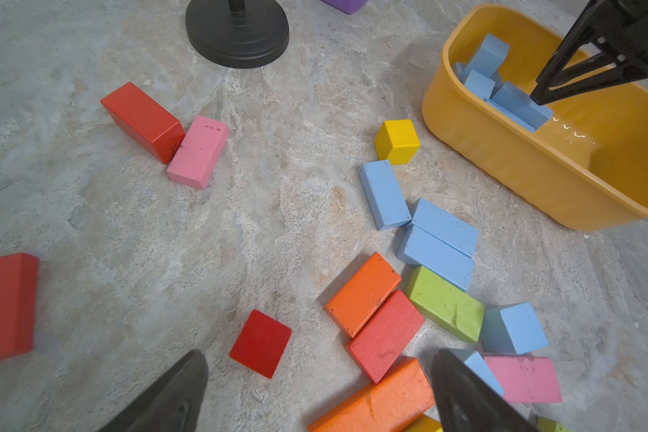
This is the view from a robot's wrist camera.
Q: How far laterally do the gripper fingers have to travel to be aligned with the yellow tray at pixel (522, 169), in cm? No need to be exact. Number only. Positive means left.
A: -18
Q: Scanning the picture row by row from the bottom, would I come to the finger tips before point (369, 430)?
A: no
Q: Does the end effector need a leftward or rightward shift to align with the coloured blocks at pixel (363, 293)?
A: right
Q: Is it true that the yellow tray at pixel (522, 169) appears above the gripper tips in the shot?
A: yes
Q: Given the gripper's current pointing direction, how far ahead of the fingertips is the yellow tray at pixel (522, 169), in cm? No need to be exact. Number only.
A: 16
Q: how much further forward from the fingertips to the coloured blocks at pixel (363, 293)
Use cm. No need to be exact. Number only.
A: 8
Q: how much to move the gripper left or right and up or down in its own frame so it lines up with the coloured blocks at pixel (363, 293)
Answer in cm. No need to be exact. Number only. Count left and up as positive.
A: (-3, -5)
